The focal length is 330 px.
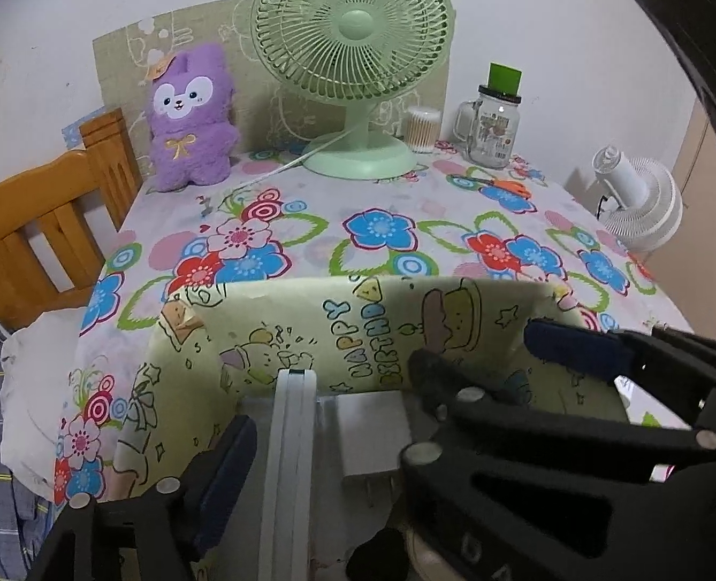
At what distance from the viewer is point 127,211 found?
453 millimetres

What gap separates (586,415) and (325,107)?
563mm

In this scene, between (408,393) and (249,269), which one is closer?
(408,393)

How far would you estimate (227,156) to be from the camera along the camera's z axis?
42.6cm

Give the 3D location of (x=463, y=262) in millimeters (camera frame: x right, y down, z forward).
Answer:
(104, -30, 314)

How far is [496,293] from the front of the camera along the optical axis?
146 mm

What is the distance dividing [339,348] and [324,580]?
0.403 ft

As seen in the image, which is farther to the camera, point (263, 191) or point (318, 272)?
point (263, 191)

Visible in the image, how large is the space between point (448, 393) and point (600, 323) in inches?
11.24

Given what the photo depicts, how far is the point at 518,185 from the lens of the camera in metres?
0.476

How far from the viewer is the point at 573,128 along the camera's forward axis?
63.7 centimetres

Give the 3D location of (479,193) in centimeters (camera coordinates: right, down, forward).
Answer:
(17.1, -14.2, 43.3)

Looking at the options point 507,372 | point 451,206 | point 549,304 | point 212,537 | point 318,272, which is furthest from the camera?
point 451,206

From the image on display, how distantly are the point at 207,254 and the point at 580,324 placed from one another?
31.7 centimetres

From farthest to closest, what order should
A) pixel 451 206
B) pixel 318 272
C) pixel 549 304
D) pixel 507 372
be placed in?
pixel 451 206
pixel 318 272
pixel 507 372
pixel 549 304

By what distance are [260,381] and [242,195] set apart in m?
0.302

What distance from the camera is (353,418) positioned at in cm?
16.3

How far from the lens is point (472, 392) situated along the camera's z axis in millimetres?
80

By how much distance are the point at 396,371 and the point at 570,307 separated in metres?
0.099

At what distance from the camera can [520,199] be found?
1.431ft

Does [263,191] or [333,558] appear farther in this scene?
[263,191]

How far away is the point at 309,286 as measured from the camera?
0.451ft

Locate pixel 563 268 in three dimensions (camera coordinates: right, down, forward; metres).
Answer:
(0.234, -0.033, 0.325)
